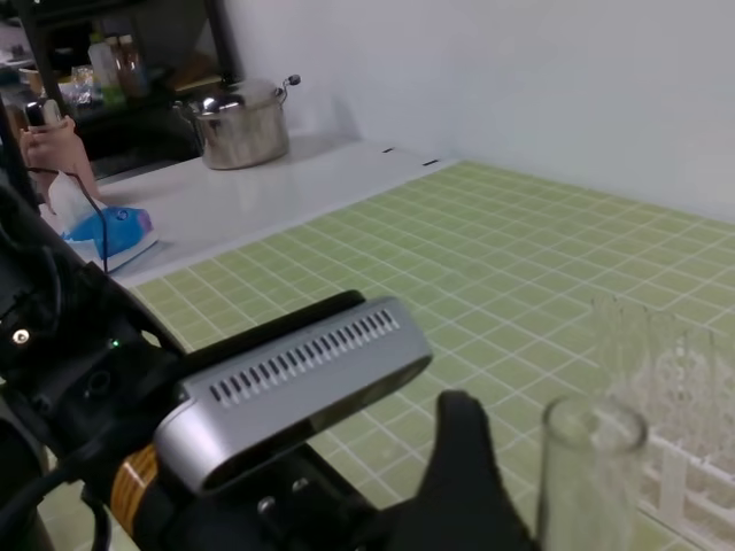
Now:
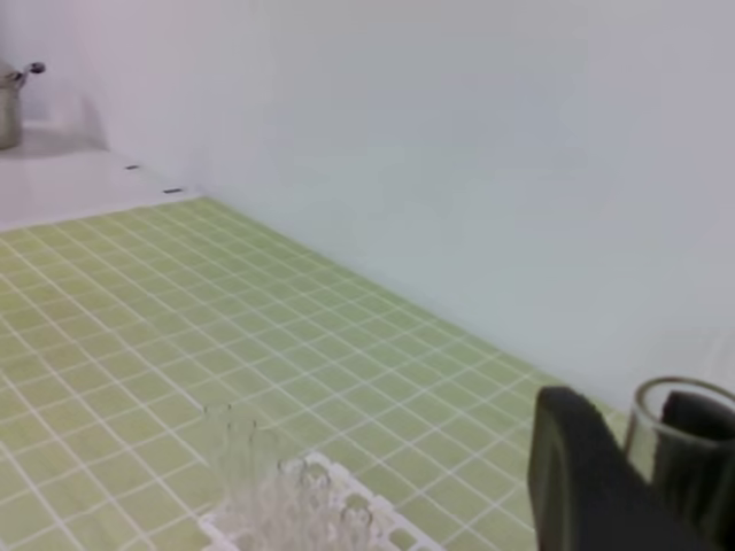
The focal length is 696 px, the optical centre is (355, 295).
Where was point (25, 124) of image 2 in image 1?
[290, 133]
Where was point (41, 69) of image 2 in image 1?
[297, 81]
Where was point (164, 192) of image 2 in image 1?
[424, 165]
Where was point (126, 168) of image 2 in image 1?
[384, 151]
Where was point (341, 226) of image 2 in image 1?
[614, 156]
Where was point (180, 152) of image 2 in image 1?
[432, 124]
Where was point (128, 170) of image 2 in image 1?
[385, 153]
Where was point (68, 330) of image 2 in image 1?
[391, 287]
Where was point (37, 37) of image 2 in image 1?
[283, 54]
